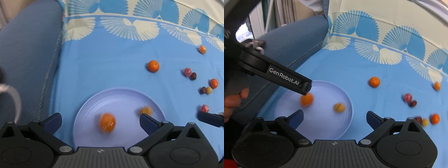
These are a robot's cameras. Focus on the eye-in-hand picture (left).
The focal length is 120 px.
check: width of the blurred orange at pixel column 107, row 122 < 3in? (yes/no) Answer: yes
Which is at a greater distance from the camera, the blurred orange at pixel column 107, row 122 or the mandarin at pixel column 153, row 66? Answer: The mandarin is deeper.
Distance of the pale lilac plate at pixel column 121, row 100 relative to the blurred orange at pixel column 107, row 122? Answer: Roughly 3.0in.
